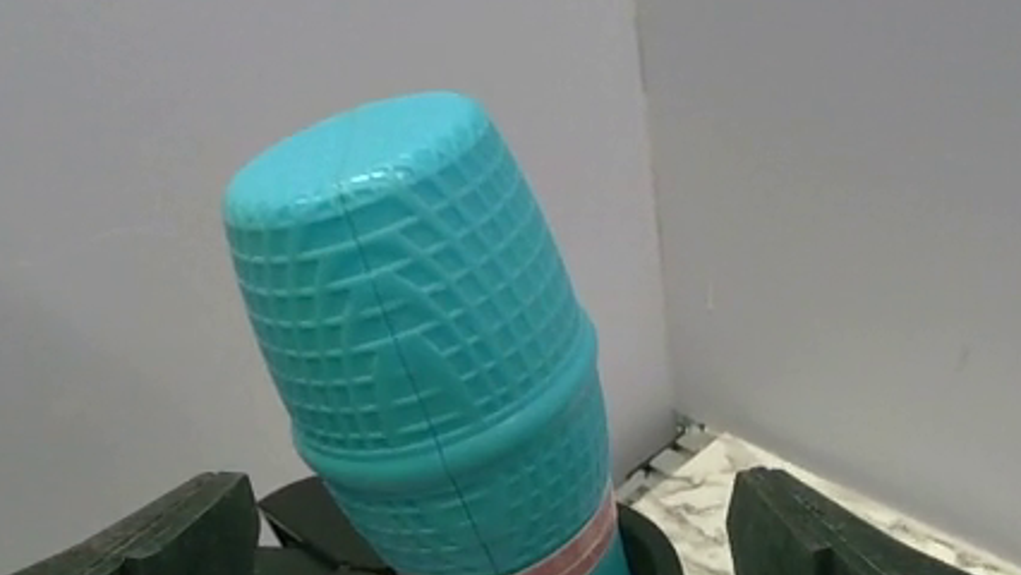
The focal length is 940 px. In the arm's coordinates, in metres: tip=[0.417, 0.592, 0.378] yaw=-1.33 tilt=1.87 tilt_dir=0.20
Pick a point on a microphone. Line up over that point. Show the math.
Microphone: pixel (418, 319)
Where the gripper would land: (490, 496)
Offset right in the picture ~ -0.001 m
Offset up in the picture ~ -0.019 m, after correcting for the viewing angle (in raw pixels, the point is above the landing spot)
Picture right, in the arm's axes = (cos(yaw), sin(yaw)) = (cos(-1.33), sin(-1.33)) = (0.238, -0.971)
Picture up, in the arm's axes = (-sin(yaw), cos(yaw)) = (0.971, 0.238)
Move = offset right * picture right + offset up * picture up = -0.001 * (0.238, -0.971) + (-0.019) * (0.971, 0.238) = (-0.019, -0.004) m
Goal = tip + move = (0.417, 0.592) + (-0.019, -0.004) = (0.398, 0.588) m
Length of the move = sqrt((-0.019)**2 + (-0.004)**2) = 0.019 m
Already lined up (within 0.02 m)? 0.019 < 0.02, so yes
